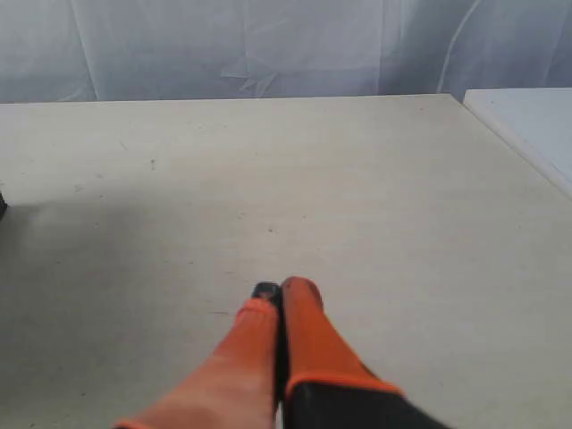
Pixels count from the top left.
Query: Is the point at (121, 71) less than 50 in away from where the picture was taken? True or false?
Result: True
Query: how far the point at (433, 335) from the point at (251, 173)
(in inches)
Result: It comes to 10.4 in.
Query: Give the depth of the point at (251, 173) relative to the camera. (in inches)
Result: I'd estimate 19.9 in.
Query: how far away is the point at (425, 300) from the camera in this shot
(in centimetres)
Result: Roughly 35.5 cm from the viewpoint.
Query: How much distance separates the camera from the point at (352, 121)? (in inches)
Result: The point at (352, 121) sits about 24.4 in away.
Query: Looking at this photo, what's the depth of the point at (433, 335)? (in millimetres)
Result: Roughly 328 mm from the viewpoint.
